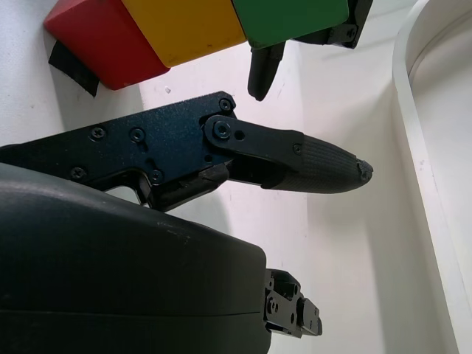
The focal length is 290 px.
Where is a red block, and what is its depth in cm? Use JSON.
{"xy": [97, 29], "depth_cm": 14.4}
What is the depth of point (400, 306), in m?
0.59
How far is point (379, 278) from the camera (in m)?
0.62
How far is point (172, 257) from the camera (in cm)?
6.9
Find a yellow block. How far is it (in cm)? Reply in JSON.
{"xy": [184, 31], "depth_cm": 14.1}
